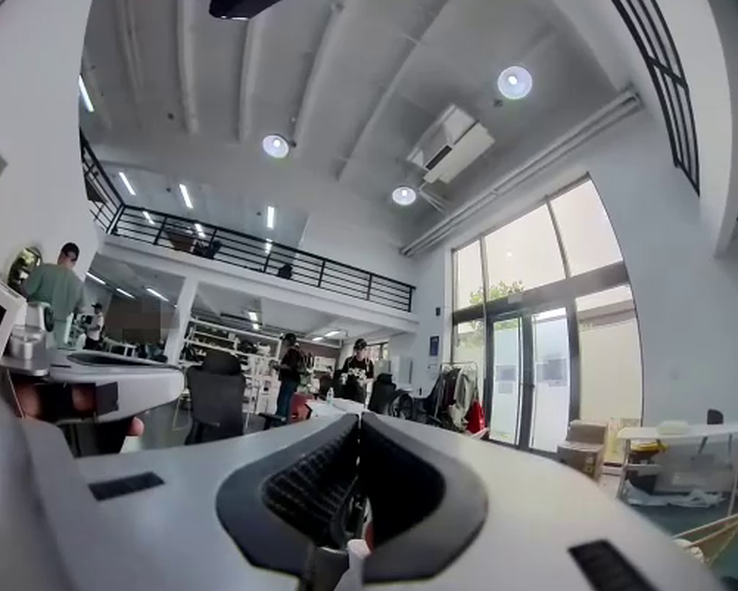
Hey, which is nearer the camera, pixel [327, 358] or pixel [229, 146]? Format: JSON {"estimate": "pixel [229, 146]"}
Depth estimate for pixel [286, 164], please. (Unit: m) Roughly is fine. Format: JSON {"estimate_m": 5.7}
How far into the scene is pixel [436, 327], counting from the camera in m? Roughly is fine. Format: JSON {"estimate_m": 5.3}
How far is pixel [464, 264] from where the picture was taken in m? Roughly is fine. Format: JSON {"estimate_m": 5.4}
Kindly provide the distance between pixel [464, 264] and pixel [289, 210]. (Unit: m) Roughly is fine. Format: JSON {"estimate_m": 5.0}
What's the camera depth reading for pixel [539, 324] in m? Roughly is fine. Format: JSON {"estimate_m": 3.4}
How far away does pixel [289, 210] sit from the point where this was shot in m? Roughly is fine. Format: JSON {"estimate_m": 6.0}
